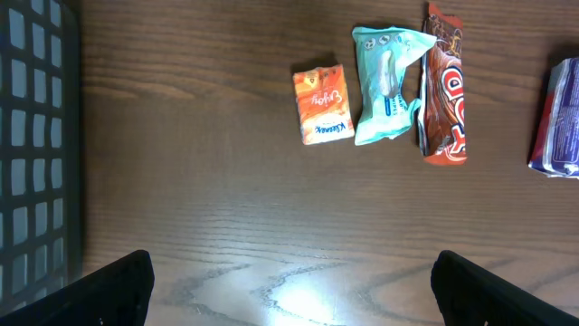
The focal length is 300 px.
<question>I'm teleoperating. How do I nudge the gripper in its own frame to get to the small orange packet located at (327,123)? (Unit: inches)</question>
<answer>Right: 1.4 inches, down: 0.8 inches, forward: 8.2 inches.</answer>
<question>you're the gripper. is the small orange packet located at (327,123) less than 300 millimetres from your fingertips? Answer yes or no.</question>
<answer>Yes.</answer>
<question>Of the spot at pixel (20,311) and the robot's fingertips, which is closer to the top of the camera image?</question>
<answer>The robot's fingertips.</answer>
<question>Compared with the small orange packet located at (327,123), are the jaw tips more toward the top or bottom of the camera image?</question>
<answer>Bottom.</answer>
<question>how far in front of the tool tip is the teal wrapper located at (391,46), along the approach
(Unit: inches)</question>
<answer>9.2 inches.</answer>
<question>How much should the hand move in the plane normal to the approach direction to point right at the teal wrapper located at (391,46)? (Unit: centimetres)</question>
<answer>Right: 9.6 centimetres, up: 4.9 centimetres.</answer>
